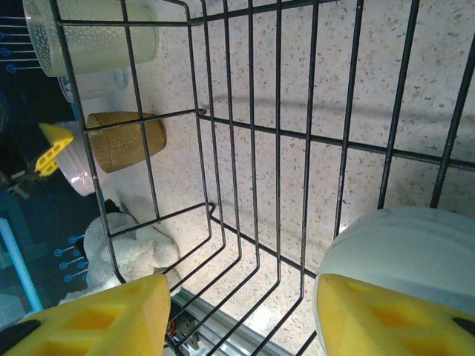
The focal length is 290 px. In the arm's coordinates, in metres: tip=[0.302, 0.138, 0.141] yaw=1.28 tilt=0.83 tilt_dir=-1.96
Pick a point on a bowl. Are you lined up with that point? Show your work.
Bowl: at (404, 245)
Spot straight below the gripper: (384, 193)
Error right in the image ~ 0.023 m
Error up in the image ~ -0.010 m
Image right, in the arm's axes = (cos(yaw), sin(yaw)) = (cos(1.28), sin(1.28)) = (0.287, 0.958)
Image up, in the arm's axes = (-sin(yaw), cos(yaw)) = (-0.958, 0.287)
Move = error right * image right + error up * image up = 0.023 * (0.287, 0.958) + (-0.010) * (-0.958, 0.287) = (0.016, 0.019) m
Target = tip + move = (0.302, 0.138) + (0.016, 0.019) = (0.318, 0.157) m
Length of the move = sqrt(0.016**2 + 0.019**2) = 0.025 m
Lined up (within 0.02 m)? 0.025 >= 0.02, so no
